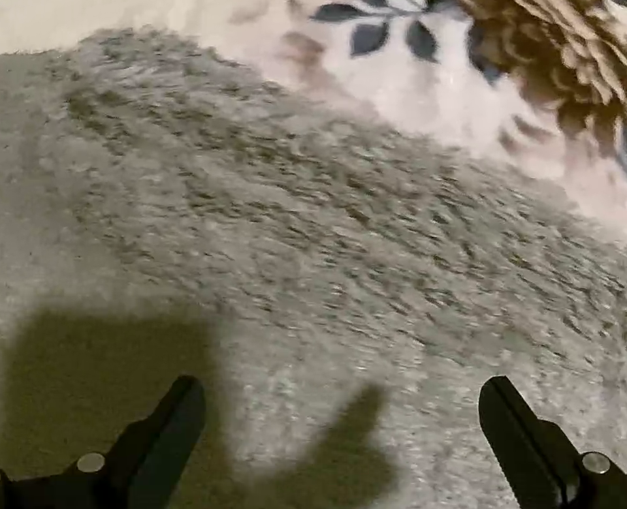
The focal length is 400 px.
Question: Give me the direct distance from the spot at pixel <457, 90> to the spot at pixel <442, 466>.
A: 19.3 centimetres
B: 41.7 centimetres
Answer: A

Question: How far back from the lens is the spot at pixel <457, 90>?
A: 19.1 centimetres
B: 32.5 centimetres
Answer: A

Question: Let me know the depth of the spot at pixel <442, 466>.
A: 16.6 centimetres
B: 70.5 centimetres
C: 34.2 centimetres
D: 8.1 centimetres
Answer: A

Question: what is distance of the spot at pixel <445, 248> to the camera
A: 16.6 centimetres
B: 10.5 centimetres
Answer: A

